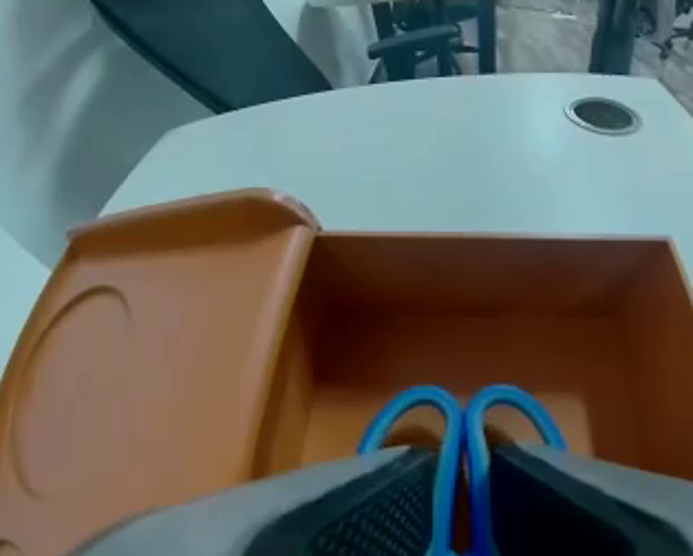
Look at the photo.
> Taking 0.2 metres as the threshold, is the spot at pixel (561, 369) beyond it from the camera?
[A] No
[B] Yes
A
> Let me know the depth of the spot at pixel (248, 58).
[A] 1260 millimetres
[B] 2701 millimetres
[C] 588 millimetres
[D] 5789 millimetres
C
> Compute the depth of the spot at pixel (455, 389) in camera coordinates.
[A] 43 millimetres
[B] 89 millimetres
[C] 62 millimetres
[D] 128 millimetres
D
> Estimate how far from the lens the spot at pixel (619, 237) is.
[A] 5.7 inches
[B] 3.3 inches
B
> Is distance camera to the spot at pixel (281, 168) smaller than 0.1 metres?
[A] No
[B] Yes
A
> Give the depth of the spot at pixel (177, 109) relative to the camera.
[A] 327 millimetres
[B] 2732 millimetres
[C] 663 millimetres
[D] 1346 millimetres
C
